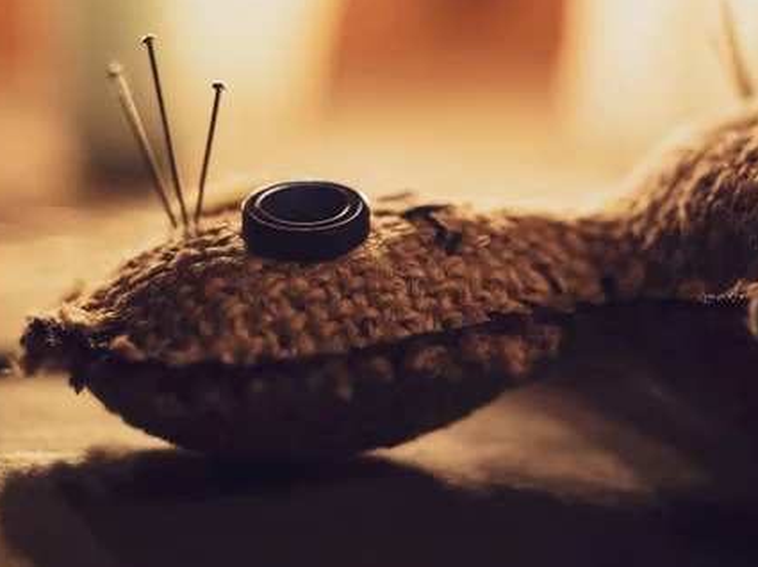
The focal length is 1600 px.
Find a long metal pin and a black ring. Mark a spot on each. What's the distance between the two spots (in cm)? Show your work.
Long metal pin: at (166, 129), depth ≈ 19.2 cm
Black ring: at (304, 221), depth ≈ 18.7 cm
Gap in the image plane ≈ 2.0 cm
Depth gap = 19.2 − 18.7 = 0.5 cm
Straight-line distance = √(gap in the image plane² + depth gap²) = √(2.0² + 0.5²) = 2.1 cm
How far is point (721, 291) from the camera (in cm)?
18.5
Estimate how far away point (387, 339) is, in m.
0.179
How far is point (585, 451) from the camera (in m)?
0.211
